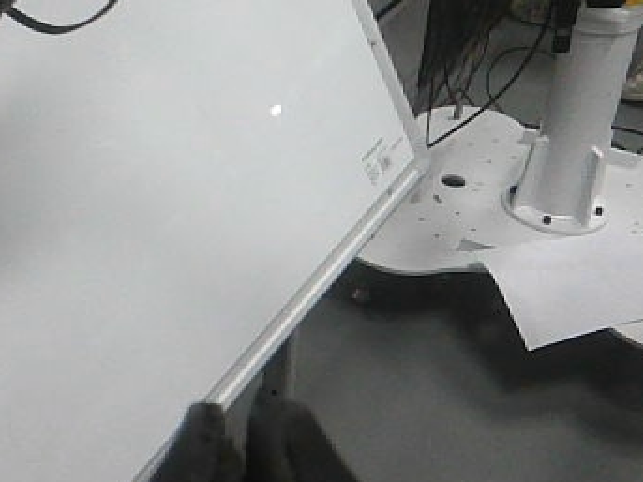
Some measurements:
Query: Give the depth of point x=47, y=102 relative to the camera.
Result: It's roughly 49.5 centimetres from the lens.
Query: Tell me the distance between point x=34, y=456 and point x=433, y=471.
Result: Around 115.3 centimetres, point to point.
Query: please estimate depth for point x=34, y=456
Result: The depth is 46.0 centimetres.
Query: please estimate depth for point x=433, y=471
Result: I'd say 153.1 centimetres.
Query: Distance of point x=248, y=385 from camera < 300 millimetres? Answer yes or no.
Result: no
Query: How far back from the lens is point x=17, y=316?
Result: About 46.2 centimetres.
